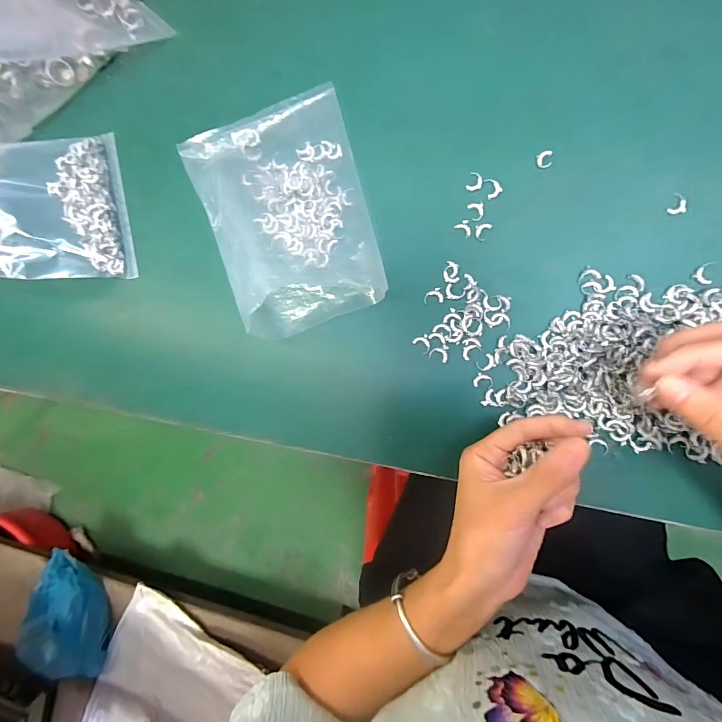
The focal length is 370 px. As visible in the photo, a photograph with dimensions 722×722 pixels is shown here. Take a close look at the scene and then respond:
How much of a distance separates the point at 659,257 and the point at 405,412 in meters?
0.22

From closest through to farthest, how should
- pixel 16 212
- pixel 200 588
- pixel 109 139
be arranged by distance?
1. pixel 16 212
2. pixel 109 139
3. pixel 200 588

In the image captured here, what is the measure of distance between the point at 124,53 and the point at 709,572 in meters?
0.79

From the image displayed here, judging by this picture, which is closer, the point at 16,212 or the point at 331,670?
the point at 331,670

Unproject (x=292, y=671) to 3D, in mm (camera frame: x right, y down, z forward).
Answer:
(-53, 243, 290)

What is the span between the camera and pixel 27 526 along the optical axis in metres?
1.10

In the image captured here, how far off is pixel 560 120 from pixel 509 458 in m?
0.27

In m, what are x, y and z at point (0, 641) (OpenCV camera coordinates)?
(-0.917, 0.713, 0.945)

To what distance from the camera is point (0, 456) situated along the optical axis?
1196 millimetres

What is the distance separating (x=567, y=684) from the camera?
0.21 metres

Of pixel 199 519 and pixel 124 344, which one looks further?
pixel 199 519

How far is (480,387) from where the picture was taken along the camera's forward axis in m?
0.29

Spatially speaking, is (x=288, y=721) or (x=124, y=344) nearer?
(x=288, y=721)

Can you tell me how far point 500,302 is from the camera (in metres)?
0.29

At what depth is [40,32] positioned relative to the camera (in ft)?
1.11

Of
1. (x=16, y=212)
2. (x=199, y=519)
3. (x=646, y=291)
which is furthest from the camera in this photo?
(x=199, y=519)

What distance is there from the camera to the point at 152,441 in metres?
1.10

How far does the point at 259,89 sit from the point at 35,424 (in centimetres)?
122.0

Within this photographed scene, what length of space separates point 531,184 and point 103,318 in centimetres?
39.3

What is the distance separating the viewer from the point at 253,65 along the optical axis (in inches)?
13.63

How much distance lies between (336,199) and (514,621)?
0.36 m

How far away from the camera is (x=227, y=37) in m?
0.35

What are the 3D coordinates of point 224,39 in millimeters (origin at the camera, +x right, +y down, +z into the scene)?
(-128, -300, 347)
